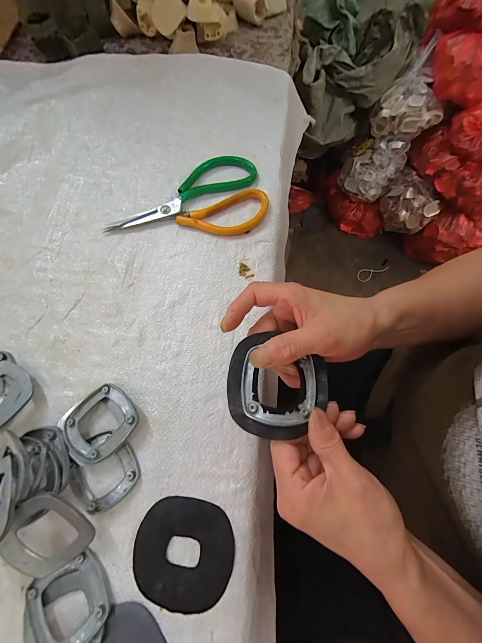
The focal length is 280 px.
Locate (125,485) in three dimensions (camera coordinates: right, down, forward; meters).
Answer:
(-0.102, 0.145, 0.248)

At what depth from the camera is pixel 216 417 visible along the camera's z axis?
0.883 ft

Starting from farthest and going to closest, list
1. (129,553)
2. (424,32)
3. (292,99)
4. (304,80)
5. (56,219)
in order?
(424,32) → (304,80) → (292,99) → (56,219) → (129,553)

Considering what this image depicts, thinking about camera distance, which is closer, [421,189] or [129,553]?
[129,553]

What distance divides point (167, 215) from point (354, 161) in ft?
3.030

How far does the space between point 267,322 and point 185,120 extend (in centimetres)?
32.8

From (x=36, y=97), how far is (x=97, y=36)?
5.57 inches

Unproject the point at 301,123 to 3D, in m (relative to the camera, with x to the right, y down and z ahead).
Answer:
(0.097, -0.321, 0.456)

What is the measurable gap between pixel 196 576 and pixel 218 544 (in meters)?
0.027

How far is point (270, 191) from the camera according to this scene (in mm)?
347

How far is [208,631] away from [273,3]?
2.556 ft

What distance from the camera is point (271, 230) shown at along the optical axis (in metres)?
0.334

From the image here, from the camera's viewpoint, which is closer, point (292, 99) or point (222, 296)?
point (222, 296)

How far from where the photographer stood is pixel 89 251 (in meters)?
0.331

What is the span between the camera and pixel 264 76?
403 millimetres

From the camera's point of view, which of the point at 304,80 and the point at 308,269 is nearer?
the point at 304,80

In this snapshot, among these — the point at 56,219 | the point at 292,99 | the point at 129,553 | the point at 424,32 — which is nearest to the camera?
the point at 129,553

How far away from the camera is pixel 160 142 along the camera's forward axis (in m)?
0.379

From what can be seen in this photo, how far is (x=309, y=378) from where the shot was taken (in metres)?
0.219

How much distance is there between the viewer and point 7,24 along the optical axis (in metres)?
0.485

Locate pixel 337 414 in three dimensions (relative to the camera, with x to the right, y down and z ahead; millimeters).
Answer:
(74, 71, 215)

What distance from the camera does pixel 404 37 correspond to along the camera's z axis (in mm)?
812

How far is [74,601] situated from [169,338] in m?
0.227
